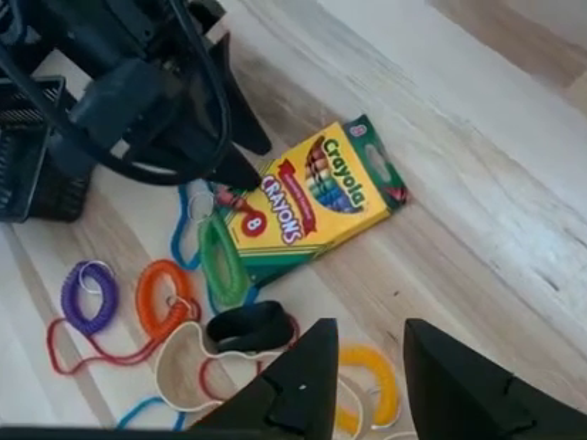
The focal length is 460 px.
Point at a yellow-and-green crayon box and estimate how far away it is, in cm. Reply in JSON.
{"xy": [331, 190], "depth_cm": 28.5}
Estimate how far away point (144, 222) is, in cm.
34.8
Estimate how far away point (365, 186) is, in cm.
28.1
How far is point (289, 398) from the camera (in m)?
0.067
